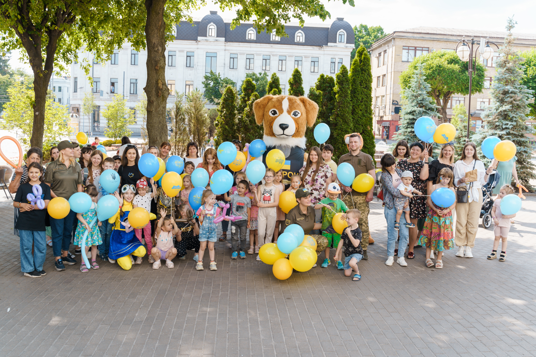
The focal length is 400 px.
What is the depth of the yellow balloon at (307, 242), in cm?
618.4
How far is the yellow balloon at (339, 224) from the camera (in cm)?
641.0
